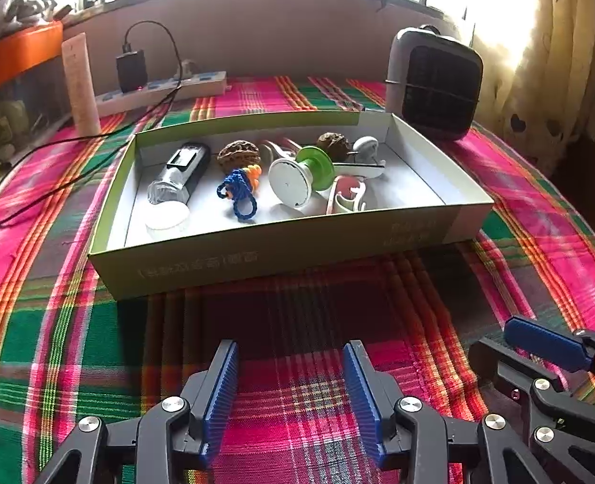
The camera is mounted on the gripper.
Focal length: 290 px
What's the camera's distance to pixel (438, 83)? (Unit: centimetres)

26.8 cm

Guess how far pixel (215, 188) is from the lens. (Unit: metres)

0.206 m

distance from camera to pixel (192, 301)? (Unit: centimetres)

13.8 cm

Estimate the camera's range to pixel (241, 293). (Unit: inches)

5.7 in

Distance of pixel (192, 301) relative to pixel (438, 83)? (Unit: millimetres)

325 mm

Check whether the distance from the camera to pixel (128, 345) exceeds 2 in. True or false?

True

